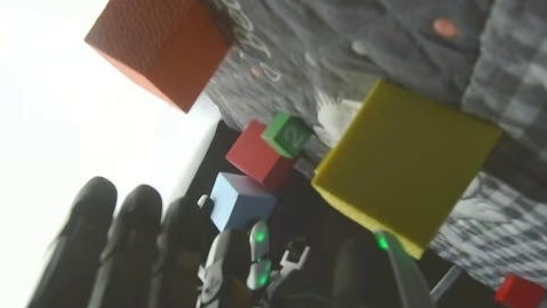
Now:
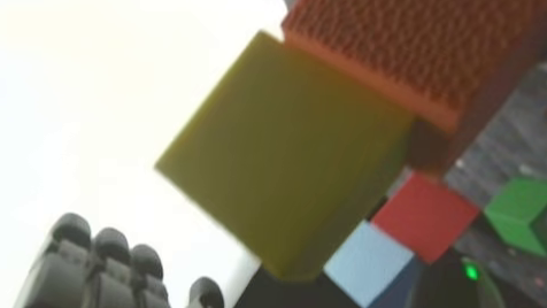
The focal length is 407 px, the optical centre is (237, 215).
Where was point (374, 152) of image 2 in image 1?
moved
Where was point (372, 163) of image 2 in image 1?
moved
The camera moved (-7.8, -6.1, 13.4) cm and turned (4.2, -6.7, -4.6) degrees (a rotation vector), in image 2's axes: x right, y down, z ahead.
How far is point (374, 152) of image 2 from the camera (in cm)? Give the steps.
In image 1: it moved, so can't triangulate
Depth ≈ 7.9 cm
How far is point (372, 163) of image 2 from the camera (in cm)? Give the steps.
In image 1: it moved, so can't triangulate
Depth ≈ 7.9 cm
